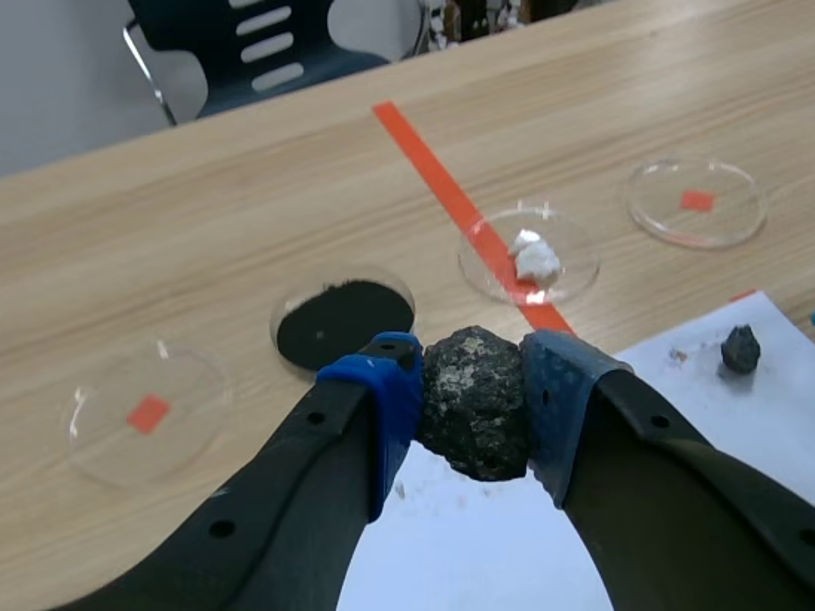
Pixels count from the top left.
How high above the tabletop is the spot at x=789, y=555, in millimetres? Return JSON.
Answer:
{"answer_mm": 200}
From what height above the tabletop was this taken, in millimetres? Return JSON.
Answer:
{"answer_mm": 273}
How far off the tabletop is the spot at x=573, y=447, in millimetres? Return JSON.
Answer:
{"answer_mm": 165}
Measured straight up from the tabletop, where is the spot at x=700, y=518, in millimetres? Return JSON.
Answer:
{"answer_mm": 190}
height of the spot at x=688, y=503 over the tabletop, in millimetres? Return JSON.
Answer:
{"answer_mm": 189}
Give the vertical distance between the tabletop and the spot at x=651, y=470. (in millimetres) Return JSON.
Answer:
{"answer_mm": 184}
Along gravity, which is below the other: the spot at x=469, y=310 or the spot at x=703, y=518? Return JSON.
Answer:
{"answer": "spot at x=469, y=310"}
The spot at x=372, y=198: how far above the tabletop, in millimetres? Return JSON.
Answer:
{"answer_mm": 0}
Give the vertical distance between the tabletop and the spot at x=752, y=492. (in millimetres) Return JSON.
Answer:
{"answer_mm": 194}
